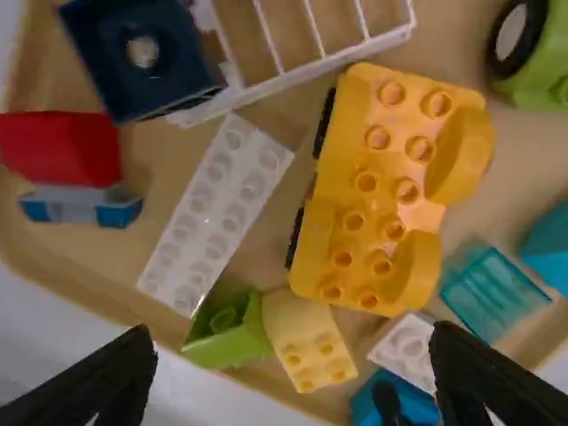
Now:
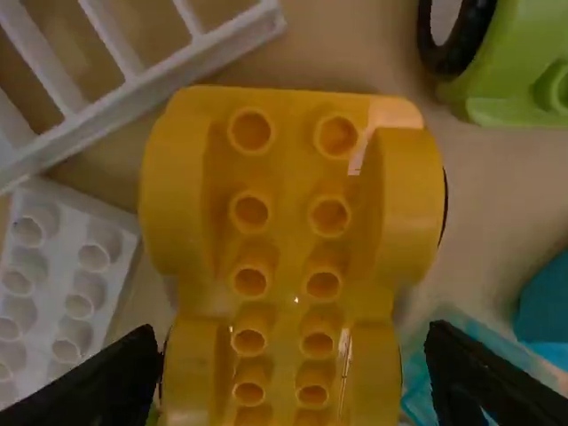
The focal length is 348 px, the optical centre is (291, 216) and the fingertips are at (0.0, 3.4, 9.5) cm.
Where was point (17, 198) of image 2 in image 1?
[226, 119]
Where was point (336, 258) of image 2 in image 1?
[419, 180]
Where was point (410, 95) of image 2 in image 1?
[476, 88]
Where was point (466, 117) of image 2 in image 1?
[511, 103]
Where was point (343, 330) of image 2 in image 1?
[409, 229]
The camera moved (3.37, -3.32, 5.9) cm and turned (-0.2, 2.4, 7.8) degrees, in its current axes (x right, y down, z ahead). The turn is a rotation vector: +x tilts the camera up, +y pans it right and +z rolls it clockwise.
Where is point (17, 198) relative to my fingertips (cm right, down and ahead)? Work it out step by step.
In image 1: (226, 119)
Lens distortion: small
Corrected for the turn = (226, 119) rotated by (0.2, -2.4, -7.8) degrees = (198, 128)
Disparity in x = 198 - 17 = 181 px
Pixels from centre = 198 - 291 = -93 px
Depth = (focal length × move right - pixels from centre × move ahead) / disparity = (348 × 3.37 - (-93) × 5.9) / 181 = (1172.76 - (-548.7)) / 181 = 1721.46 / 181 = 9.5 cm
Right of the camera = (x - centre x) × depth / focal length = (17 - 291) × 9.5 / 348 = -7.5 cm
Down from the camera = (y - centre y) × depth / focal length = (198 - 216) × 9.5 / 348 = -0.5 cm
Offset = (right, down, depth) - fingertips = (-7.5, -0.5, 9.5) - (0.0, 3.4, 9.5) = (-7.5, -3.9, 0.0) cm
If I closed now, would that point be between the fingertips? no
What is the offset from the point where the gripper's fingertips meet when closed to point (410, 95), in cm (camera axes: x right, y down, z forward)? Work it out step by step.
In image 1: (476, 88)
Lens distortion: small, but the point shifts too little to triangulate reliably
Depth by eye ≈ 8.7 cm
Right of the camera = (x - centre x) × depth / focal length = (410 - 291) × 8.7 / 348 = 3.0 cm
Down from the camera = (y - centre y) × depth / focal length = (95 - 216) × 8.7 / 348 = -3.0 cm
Offset = (right, down, depth) - fingertips = (3.0, -3.0, 8.7) - (0.0, 3.4, 9.5) = (3.0, -6.4, -0.8) cm
If I closed now, would that point be between the fingertips? no
